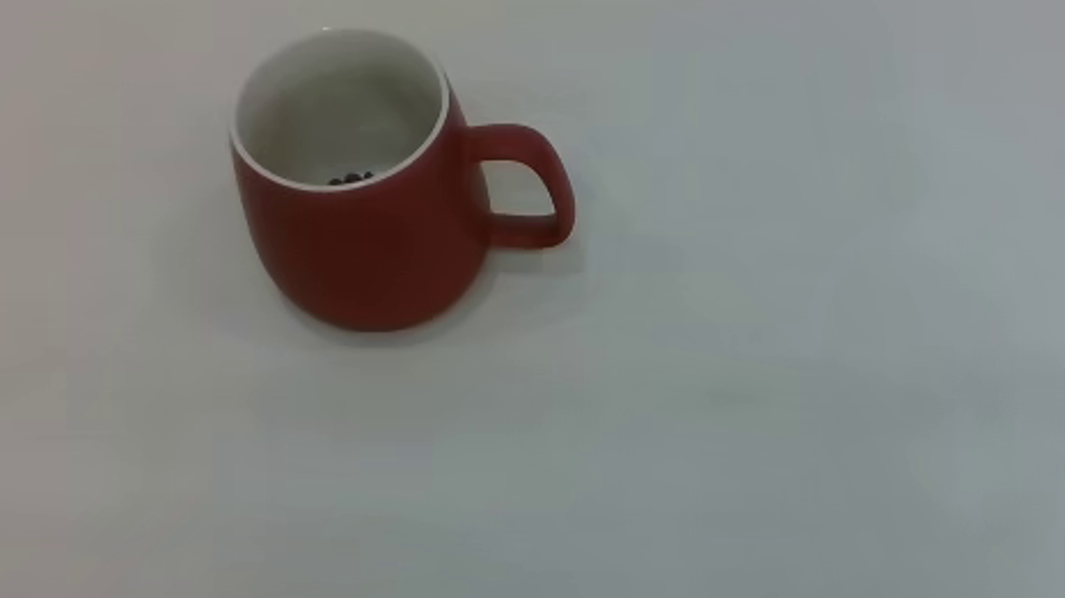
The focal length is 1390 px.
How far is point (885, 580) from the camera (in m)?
0.508
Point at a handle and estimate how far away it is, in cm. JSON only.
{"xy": [498, 140], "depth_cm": 53.2}
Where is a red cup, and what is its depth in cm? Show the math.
Location: (374, 227)
Endpoints: (308, 37), (459, 293)
Size in the image = √((459 − 308)² + (293 − 37)²) = 297 px
Physical size ≈ 11.6 cm
Distance = focal length × physical size / size in the image = 1390 × 11.6 / 297 = 54.3 cm
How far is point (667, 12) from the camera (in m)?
0.649
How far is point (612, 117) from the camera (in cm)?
61.8
